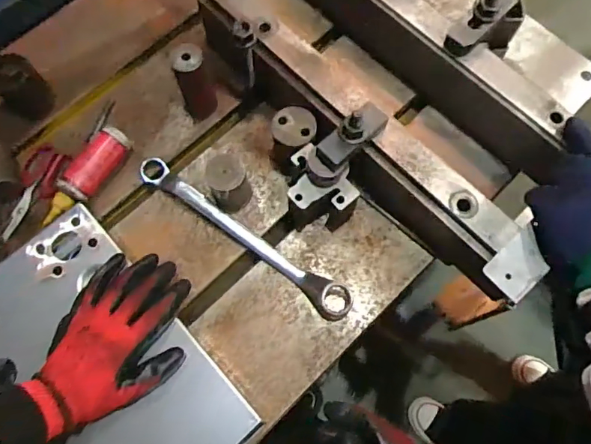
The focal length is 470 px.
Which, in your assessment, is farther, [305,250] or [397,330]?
[397,330]

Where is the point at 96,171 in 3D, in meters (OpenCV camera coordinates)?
(-0.228, -0.058, 0.540)

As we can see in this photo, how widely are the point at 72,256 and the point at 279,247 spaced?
0.23 m

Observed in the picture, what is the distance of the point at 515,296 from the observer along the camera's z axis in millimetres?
449

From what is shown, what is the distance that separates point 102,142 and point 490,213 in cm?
43.8

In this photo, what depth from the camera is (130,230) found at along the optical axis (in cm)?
55.3

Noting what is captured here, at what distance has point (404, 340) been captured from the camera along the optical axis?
124.1 cm

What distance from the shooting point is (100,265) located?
0.49 metres

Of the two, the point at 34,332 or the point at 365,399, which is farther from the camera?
the point at 365,399

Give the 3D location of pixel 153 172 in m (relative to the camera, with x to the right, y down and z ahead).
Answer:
(-0.171, -0.060, 0.566)

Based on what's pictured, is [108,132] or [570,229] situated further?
[108,132]

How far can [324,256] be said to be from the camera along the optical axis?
54.4 centimetres

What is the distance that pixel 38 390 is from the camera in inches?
16.07

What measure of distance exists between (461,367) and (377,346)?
0.21m

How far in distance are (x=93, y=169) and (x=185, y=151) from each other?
10.9 cm

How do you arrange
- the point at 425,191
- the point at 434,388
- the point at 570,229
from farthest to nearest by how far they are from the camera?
the point at 434,388 > the point at 425,191 > the point at 570,229

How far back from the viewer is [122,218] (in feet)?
1.90

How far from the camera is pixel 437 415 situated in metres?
1.16

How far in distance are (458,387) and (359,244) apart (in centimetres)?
78.8

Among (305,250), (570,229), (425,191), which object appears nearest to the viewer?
(570,229)

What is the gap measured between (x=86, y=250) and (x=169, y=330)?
0.418 feet

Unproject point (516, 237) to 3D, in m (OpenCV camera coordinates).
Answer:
(0.216, 0.015, 0.461)

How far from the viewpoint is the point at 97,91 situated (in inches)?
23.92
